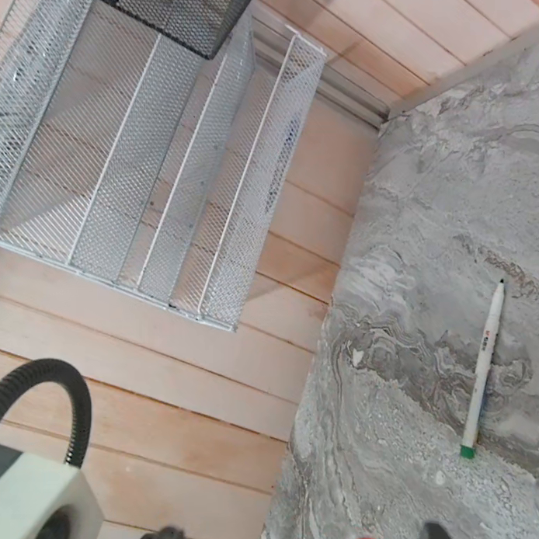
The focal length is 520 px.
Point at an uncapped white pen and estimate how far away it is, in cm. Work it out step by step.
Position in the image: (483, 364)
Edges: (466, 458), (500, 281)
Apparent size = sqrt((500 - 466)^2 + (458 - 281)^2) = 180 px
Physical size: about 13.0 cm
Depth = focal length * physical size / apparent size = 520 * 13.0 / 180 = 37.6 cm
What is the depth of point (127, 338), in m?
0.631
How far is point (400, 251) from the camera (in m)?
0.571
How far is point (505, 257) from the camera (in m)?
0.427
